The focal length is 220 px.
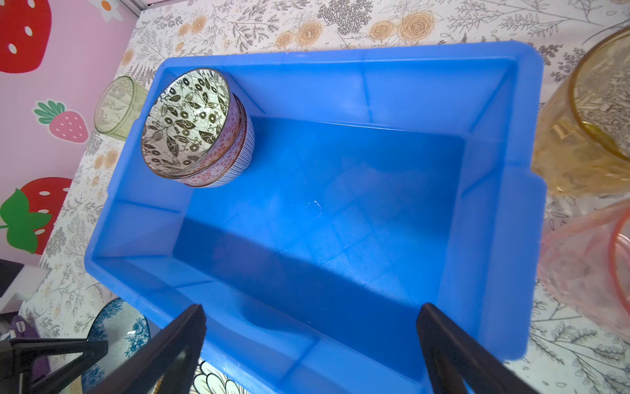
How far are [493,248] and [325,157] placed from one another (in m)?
0.18

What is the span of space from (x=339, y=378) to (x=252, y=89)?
275 millimetres

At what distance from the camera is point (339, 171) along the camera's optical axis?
0.841ft

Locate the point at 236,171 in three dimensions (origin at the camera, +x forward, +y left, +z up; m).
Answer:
(0.260, 0.088, 0.022)

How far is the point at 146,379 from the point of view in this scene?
63 mm

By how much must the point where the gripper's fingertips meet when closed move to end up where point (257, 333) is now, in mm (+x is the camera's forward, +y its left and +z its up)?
(98, 46, -65)

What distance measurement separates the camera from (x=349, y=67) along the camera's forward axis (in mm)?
180

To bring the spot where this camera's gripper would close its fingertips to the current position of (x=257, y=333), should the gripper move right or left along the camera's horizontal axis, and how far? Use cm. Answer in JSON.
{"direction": "left", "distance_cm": 4.6}

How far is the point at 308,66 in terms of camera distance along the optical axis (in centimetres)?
19.3

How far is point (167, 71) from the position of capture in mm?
276

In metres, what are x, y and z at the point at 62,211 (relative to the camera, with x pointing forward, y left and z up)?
(0.468, 0.527, -0.040)

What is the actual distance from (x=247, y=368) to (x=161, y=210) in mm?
234

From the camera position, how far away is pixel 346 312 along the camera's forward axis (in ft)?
0.72

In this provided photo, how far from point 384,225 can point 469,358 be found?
16.3 cm

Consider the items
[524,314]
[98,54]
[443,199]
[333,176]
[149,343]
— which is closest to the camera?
[149,343]

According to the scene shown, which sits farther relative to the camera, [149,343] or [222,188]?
[222,188]

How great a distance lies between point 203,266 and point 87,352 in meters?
0.15

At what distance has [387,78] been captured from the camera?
0.18 metres

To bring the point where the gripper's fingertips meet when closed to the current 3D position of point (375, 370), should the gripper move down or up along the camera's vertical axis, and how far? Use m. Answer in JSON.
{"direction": "down", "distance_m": 0.093}

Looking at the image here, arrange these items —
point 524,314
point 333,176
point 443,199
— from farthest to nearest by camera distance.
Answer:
point 333,176
point 443,199
point 524,314

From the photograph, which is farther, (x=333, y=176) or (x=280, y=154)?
(x=280, y=154)

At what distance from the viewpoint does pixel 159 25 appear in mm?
494

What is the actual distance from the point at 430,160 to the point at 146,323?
15.48 inches

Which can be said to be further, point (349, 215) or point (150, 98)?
point (150, 98)

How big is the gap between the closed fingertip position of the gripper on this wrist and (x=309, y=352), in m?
0.12

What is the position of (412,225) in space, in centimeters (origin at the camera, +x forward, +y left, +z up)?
(21.6, -9.9, -3.0)

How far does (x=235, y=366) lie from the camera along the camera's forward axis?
151 mm
